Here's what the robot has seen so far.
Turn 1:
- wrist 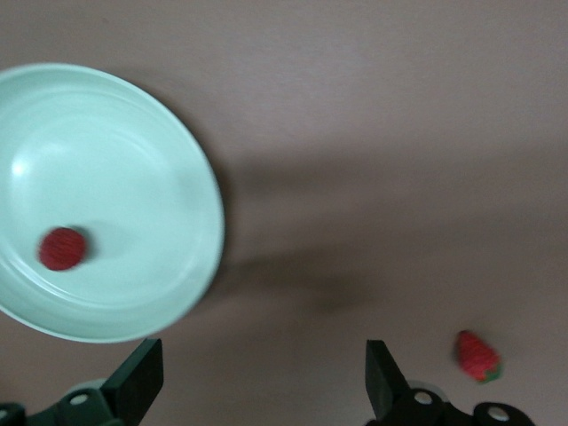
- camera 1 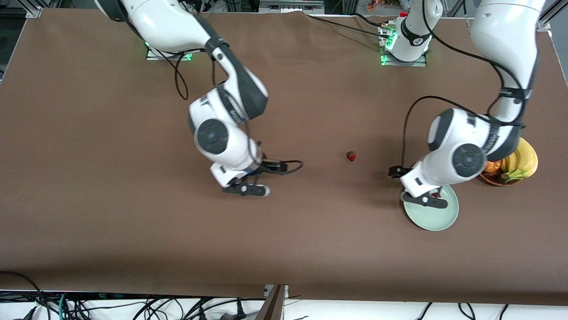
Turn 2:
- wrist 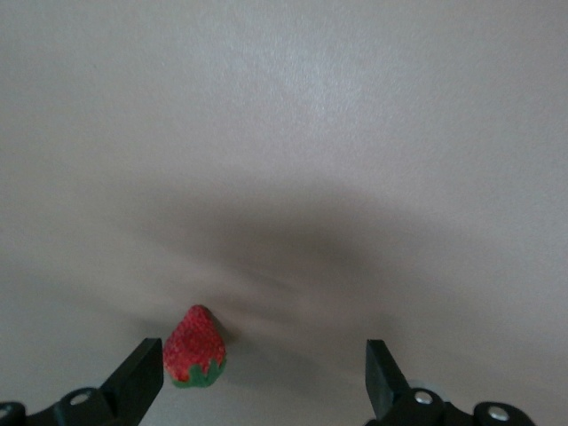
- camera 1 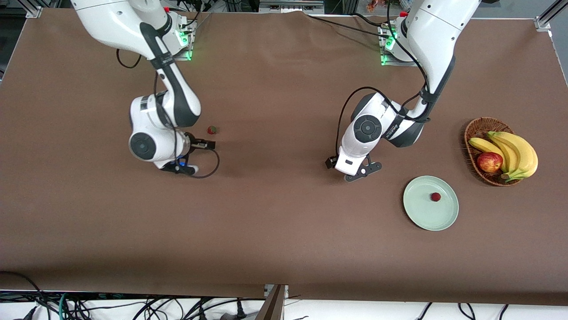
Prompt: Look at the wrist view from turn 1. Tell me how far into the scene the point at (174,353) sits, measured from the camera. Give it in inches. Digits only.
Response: 11.5

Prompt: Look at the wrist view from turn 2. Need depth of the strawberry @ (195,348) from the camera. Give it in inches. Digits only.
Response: 6.6

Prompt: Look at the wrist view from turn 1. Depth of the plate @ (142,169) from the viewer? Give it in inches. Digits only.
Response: 9.8

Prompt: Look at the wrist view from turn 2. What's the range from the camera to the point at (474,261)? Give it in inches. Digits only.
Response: 6.8

